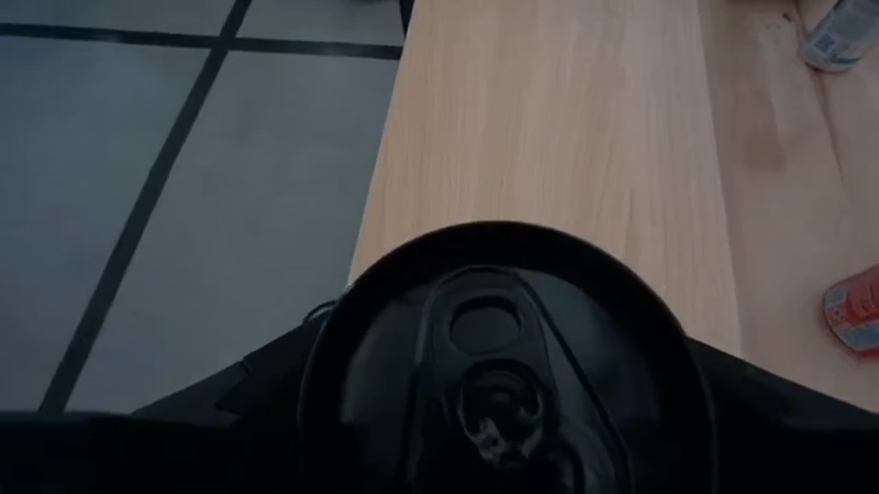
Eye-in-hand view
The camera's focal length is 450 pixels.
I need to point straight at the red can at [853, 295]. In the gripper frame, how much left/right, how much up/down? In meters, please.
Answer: 0.292 to the right, then 0.086 down
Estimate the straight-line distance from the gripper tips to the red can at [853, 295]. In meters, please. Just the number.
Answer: 0.363
